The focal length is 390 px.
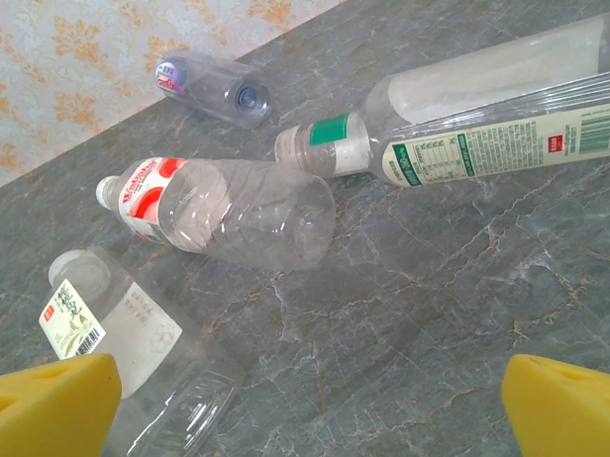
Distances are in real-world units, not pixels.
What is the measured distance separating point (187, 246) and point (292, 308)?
8.8 centimetres

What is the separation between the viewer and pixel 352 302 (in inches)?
9.17

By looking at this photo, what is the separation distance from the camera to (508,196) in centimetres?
22.7

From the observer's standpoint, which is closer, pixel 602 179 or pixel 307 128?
pixel 602 179

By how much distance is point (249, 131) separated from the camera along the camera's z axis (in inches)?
14.69

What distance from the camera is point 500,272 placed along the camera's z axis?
0.206 m

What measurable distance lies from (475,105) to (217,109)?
0.236 metres

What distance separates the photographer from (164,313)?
290 mm

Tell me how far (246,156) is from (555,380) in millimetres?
311

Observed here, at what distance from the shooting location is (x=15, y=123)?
0.499 meters

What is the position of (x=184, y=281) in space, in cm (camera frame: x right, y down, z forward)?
(-9.3, 4.1, 30.1)

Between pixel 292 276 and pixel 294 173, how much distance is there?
0.232 feet

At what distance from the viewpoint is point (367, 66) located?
35.0cm

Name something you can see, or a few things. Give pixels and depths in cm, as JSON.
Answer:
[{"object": "green-label bottle", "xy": [484, 112], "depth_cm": 19.3}, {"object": "white-label bottle", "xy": [129, 329], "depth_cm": 29.6}, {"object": "red-and-white-label bottle", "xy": [227, 206], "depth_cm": 23.9}, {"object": "blue-capped bottle", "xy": [212, 87], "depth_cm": 35.3}]

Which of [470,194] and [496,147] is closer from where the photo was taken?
[496,147]

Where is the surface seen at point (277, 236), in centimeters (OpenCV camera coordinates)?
(-1.6, 0.5, 22.2)

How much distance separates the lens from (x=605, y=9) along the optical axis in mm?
271

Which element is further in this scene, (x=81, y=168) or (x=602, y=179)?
(x=81, y=168)
